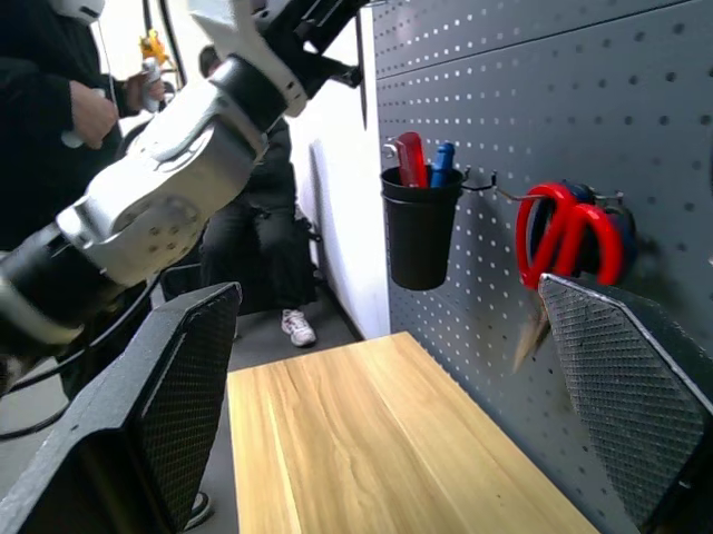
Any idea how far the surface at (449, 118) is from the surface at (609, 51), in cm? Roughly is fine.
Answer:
22 cm.
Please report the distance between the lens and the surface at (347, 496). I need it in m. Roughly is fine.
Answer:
0.42 m.
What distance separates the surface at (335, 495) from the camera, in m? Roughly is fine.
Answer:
0.43 m.
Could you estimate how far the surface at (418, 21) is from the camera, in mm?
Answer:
522 mm.
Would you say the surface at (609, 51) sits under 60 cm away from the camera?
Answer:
Yes.
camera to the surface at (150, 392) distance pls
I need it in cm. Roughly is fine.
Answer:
6 cm.
